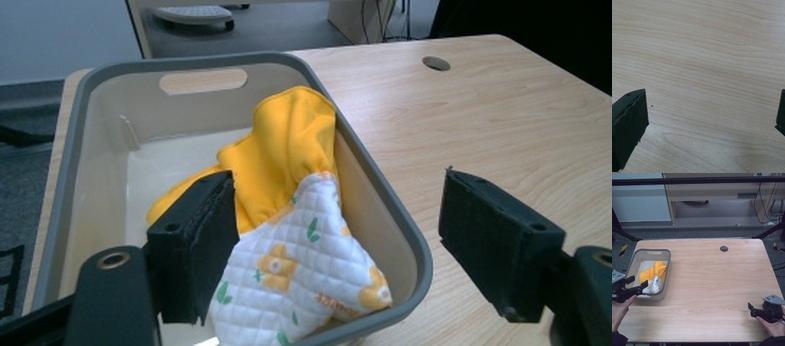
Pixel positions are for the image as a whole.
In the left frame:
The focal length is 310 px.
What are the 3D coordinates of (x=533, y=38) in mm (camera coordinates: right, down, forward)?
(672, -401, 920)

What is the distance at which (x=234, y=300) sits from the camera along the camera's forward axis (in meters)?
0.20

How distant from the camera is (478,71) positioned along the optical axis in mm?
529

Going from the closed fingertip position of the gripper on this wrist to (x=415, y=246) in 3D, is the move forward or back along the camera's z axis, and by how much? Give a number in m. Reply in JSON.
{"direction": "forward", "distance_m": 0.069}

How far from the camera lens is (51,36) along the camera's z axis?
1.16 meters

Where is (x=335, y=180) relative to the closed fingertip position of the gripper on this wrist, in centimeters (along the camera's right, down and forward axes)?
(0.9, -0.3, 8.9)

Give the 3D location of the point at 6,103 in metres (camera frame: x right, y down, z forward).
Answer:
(-1.157, -0.271, 1.202)

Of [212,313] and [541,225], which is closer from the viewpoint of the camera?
[541,225]

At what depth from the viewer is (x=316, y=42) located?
70.64 inches

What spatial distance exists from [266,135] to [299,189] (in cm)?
5.2

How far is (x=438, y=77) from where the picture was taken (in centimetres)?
50.2

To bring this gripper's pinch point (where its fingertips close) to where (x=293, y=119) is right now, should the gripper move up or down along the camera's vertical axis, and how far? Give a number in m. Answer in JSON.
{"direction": "up", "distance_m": 0.046}

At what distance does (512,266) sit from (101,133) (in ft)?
0.96

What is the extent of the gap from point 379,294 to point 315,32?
1937mm

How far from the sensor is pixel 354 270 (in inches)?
6.87

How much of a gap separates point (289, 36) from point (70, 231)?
1.82 m

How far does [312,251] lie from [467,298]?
153mm

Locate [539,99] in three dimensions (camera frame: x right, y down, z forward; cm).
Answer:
(36.4, -11.4, 48.6)

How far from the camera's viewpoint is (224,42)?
1.67 metres

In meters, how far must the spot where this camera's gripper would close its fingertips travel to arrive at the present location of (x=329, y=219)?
0.07

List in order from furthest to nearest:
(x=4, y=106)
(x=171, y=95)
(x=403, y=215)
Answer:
(x=4, y=106) → (x=171, y=95) → (x=403, y=215)

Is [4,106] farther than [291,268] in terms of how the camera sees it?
Yes

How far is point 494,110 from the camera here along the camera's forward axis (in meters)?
0.45

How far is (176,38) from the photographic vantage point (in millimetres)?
1644

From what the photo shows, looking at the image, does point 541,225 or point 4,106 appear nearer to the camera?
point 541,225

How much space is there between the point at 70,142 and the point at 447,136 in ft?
1.28

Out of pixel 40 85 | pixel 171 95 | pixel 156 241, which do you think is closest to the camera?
pixel 156 241
